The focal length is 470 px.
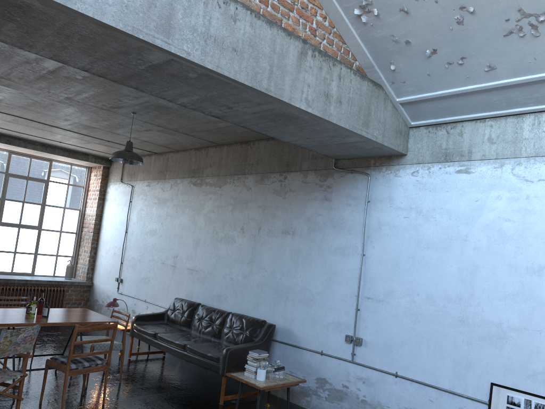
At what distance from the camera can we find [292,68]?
4.42m

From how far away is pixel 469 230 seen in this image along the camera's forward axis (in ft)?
17.0

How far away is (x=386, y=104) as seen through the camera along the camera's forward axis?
554cm

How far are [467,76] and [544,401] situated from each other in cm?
324

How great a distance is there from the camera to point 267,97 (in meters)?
4.28

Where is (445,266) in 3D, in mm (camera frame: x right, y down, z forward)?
(1944, 692, 5312)

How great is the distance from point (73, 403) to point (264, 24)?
4778mm

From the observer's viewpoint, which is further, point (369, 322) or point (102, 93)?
point (102, 93)

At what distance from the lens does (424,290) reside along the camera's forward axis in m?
5.44

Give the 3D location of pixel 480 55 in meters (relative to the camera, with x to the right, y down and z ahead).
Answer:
(2.03, -1.45, 4.59)

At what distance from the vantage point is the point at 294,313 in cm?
679

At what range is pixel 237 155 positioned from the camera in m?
8.27

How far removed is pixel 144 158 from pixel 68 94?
4091 millimetres

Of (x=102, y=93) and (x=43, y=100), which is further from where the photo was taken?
(x=43, y=100)

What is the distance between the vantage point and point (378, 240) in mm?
5979

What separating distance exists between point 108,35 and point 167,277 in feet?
21.4

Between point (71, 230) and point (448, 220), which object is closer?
point (448, 220)

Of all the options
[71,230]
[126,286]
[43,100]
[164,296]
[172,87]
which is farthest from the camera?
[71,230]

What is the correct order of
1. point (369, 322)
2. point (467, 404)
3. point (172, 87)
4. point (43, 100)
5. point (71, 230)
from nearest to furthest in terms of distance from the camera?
point (172, 87)
point (467, 404)
point (369, 322)
point (43, 100)
point (71, 230)

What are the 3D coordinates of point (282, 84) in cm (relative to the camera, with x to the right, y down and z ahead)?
(10, -110, 433)

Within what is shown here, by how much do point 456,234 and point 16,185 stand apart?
10.0 meters

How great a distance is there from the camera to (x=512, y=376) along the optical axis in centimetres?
466

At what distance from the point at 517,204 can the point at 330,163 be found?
2.59 meters
